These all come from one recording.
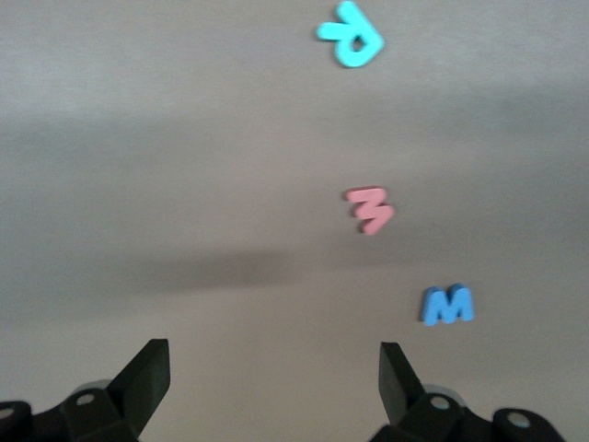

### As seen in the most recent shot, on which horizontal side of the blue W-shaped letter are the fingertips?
Left.

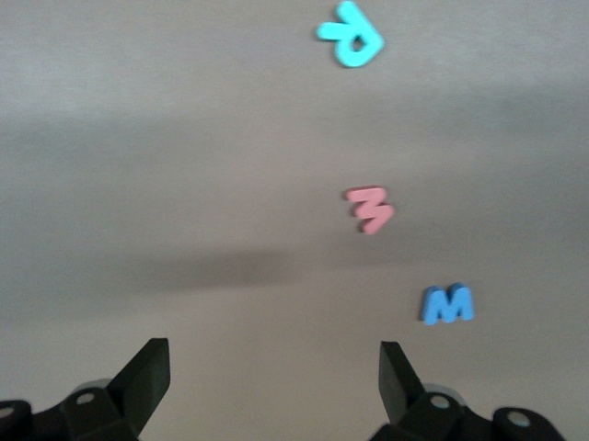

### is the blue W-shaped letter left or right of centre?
Right.

